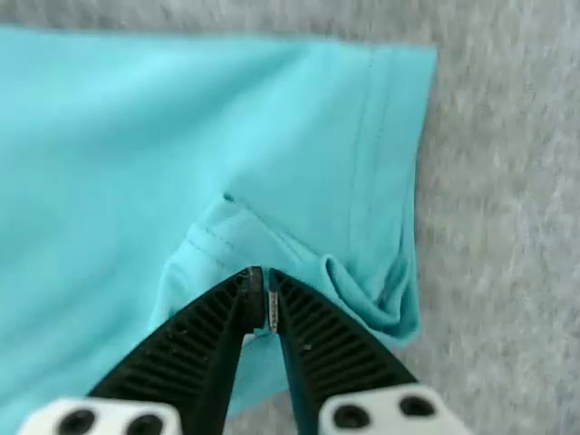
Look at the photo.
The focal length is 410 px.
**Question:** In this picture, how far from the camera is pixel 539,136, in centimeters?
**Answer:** 18.6

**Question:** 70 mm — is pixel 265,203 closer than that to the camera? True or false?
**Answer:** False.

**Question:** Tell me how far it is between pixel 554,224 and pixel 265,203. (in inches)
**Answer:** 5.6

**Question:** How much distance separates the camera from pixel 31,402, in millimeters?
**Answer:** 148

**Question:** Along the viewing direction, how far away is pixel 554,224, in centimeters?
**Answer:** 19.5

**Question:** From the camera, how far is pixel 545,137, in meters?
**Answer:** 0.186

